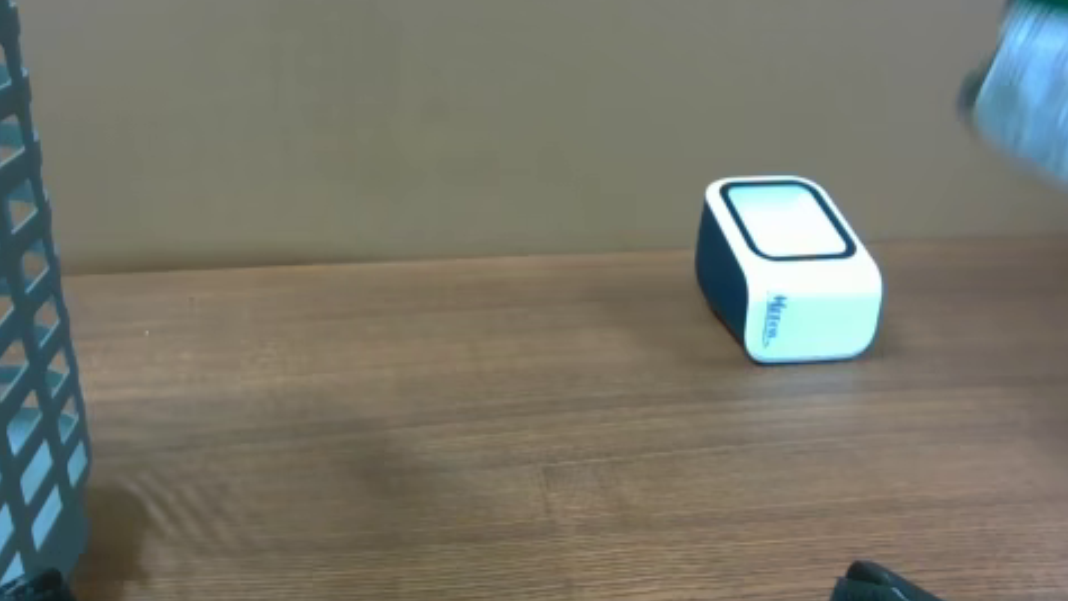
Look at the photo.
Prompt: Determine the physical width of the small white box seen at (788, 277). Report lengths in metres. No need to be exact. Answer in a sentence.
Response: A grasp on the small white box seen at (788, 277) requires a jaw opening of about 0.12 metres.

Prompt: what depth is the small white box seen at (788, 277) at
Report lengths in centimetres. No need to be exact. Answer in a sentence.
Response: The distance between the lens and the small white box seen at (788, 277) is 45 centimetres.

